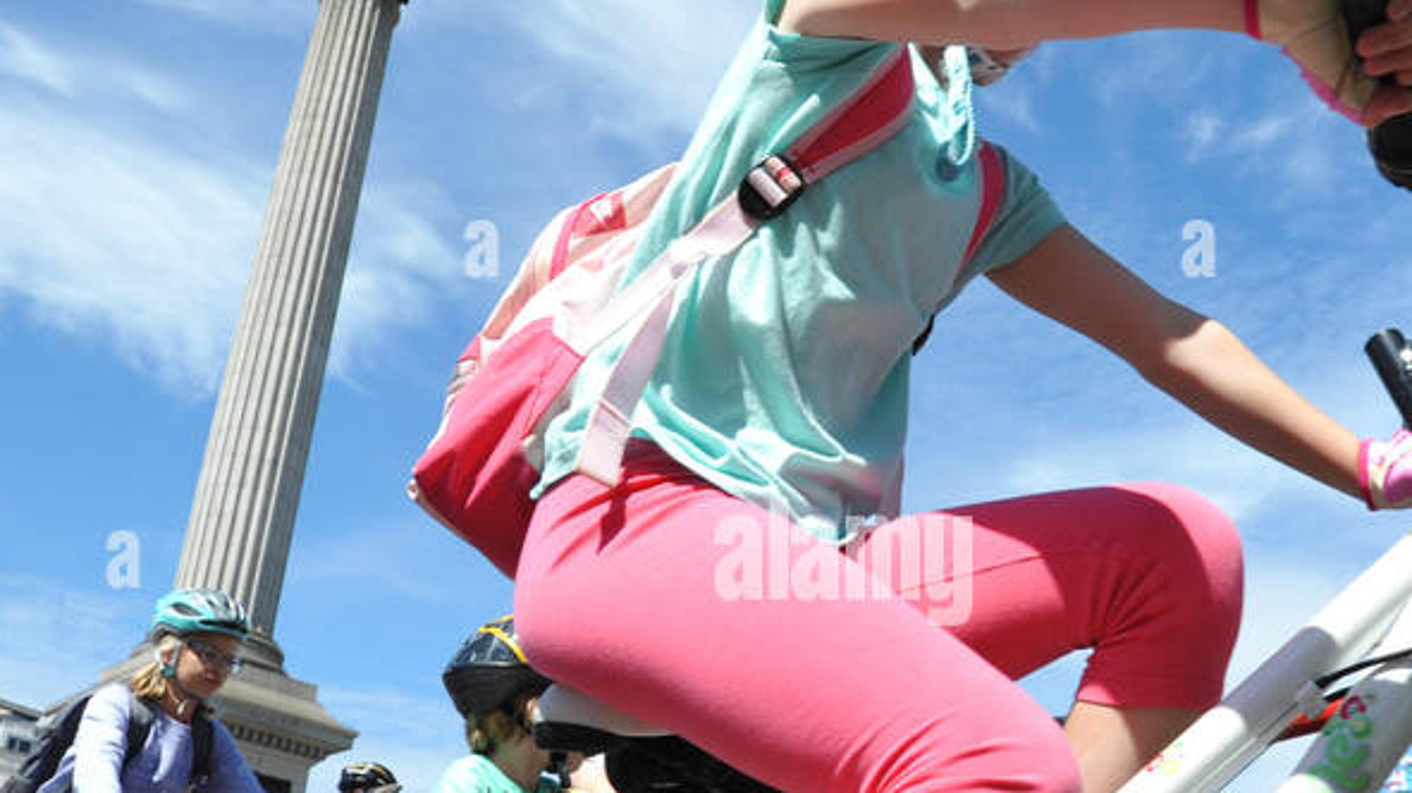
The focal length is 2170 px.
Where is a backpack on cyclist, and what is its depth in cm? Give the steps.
Position in the image: (605, 304)
Edge pixels: (412, 498), (909, 70)
Apparent size = sqrt((909 - 412)^2 + (498 - 70)^2) = 656 px
Actual size: about 40.7 cm
Depth = focal length * actual size / apparent size = 2170 * 40.7 / 656 = 134.6 cm
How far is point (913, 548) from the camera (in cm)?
141.6
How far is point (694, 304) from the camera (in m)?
1.292
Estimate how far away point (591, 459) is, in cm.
126.3
